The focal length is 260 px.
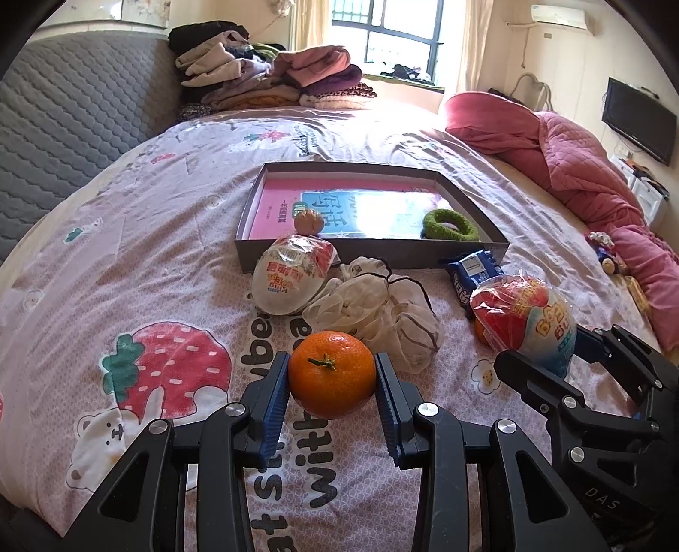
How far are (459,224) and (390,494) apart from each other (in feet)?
1.013

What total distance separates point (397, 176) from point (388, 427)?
0.424m

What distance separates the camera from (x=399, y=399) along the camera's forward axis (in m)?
0.083

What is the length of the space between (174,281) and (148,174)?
1.192ft

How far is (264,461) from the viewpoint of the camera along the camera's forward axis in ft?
0.204

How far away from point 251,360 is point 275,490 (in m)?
0.090

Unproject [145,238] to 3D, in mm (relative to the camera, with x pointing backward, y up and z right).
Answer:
(-261, 50, -239)

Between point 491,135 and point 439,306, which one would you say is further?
point 491,135

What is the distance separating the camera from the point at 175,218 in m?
0.291

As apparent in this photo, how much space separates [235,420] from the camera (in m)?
0.069

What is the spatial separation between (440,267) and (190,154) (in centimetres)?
56.5

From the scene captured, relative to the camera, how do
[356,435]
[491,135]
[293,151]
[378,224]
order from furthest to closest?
1. [491,135]
2. [293,151]
3. [378,224]
4. [356,435]

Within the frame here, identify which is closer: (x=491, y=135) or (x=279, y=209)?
(x=279, y=209)

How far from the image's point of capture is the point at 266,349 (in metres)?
0.178

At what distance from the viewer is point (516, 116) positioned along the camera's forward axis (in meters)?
0.656

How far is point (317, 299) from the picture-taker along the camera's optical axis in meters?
0.188

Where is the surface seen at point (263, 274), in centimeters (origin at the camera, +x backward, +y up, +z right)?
(-18.6, 0.1, -5.5)

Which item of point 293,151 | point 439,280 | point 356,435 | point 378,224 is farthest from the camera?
point 293,151

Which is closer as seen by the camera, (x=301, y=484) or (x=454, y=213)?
(x=301, y=484)

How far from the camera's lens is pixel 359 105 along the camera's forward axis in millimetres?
1109

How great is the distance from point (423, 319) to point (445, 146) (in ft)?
2.280

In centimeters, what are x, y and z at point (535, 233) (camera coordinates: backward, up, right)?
(-37.1, 7.9, 34.6)

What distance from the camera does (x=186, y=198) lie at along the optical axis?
0.340 meters
